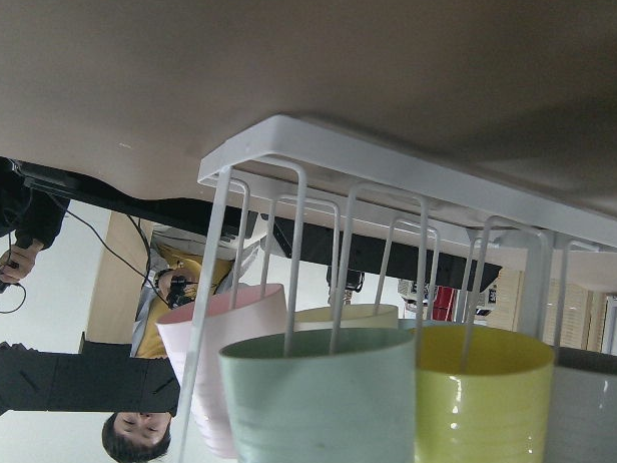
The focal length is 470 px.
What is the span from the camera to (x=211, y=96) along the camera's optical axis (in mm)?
169

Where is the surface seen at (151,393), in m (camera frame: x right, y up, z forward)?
(-0.368, -0.380, 1.094)

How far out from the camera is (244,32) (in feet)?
0.382

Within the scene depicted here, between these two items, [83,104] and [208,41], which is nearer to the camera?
[208,41]

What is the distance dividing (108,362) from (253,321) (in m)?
0.946

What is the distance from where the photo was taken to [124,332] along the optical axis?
106.9 cm

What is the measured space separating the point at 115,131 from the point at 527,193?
213mm

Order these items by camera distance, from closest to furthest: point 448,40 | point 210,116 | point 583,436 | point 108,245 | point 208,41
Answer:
point 448,40 → point 208,41 → point 210,116 → point 583,436 → point 108,245

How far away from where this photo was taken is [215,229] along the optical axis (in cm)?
23.1

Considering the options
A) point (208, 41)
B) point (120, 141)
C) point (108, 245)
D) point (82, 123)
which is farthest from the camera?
point (108, 245)

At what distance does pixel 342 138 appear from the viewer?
0.180 metres

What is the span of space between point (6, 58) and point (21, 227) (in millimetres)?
1229

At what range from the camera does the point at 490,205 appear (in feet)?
0.697

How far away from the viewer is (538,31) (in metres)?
0.095

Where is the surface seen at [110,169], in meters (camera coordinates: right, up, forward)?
(-0.165, 0.051, 0.388)

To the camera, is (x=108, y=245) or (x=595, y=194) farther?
(x=108, y=245)

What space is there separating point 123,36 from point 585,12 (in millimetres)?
113

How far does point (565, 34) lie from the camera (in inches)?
3.74

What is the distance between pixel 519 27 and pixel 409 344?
0.110 metres

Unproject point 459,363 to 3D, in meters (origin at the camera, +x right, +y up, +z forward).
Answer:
(0.078, -0.068, 0.241)

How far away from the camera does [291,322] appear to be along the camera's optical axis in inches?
8.04

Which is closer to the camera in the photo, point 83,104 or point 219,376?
point 83,104

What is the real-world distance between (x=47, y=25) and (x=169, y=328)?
159mm
